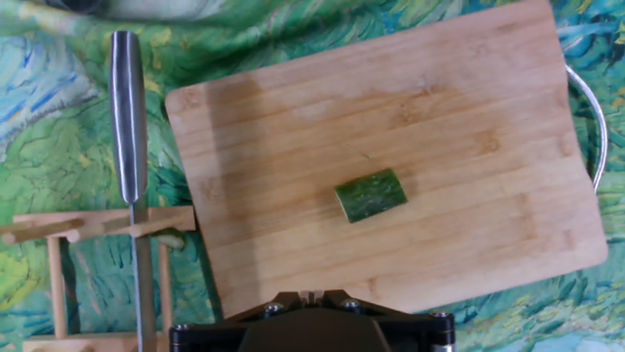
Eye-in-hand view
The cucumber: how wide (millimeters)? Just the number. 32
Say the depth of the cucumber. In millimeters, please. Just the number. 361
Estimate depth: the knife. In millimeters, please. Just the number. 298
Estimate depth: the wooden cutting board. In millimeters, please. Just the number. 376
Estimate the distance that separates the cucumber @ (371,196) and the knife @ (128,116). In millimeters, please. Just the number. 191
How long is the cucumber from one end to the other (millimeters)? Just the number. 51
